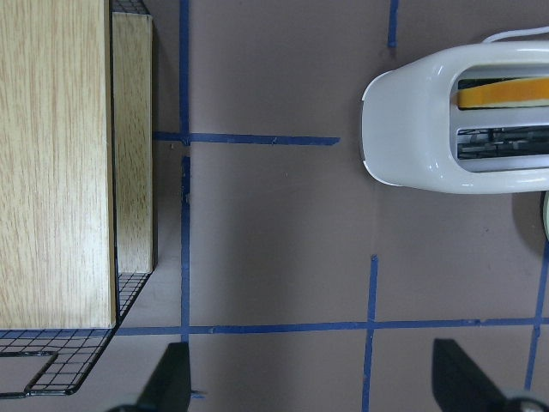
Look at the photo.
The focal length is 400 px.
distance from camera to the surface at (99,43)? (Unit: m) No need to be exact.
About 0.27 metres.

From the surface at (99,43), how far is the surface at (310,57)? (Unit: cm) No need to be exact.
About 26 centimetres.

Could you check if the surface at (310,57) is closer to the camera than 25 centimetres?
No.

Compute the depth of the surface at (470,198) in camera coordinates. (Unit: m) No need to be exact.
About 0.52 metres.

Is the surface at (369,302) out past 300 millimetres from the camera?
Yes.

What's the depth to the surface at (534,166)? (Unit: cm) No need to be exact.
About 35 centimetres.

